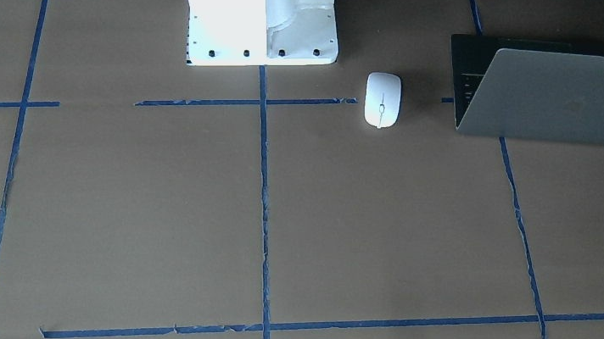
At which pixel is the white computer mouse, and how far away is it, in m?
(382, 108), 0.973 m
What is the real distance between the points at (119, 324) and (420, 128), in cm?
57.7
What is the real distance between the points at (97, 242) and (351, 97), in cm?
48.5
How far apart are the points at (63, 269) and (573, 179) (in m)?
0.81
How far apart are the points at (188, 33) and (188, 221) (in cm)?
37.2
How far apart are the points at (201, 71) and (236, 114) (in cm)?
11.1
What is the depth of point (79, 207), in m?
0.90
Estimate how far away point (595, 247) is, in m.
0.91
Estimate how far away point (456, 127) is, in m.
0.98
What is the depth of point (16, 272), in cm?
85.1
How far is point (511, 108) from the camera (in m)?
0.90
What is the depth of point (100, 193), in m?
0.92
